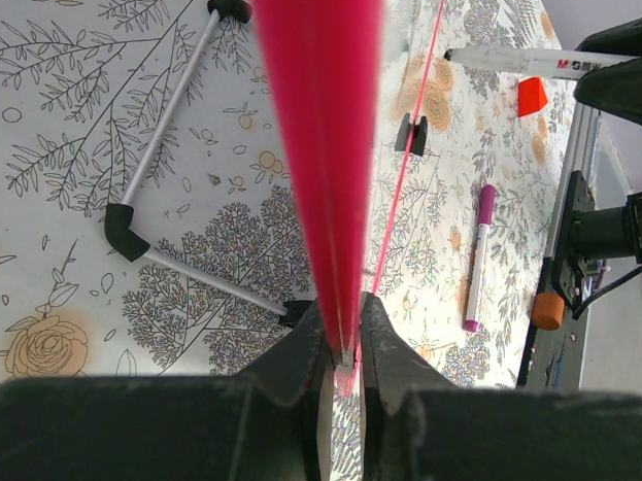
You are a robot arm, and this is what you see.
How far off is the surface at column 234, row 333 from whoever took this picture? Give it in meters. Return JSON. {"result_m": 0.229}
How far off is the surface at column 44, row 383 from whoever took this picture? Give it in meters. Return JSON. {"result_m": 0.037}
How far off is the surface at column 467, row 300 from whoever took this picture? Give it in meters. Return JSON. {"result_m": 0.375}
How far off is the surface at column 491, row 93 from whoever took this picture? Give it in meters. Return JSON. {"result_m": 0.458}
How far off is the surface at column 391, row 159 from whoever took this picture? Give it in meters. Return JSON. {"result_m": 0.331}
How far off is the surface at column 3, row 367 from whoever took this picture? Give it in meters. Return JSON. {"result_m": 0.168}
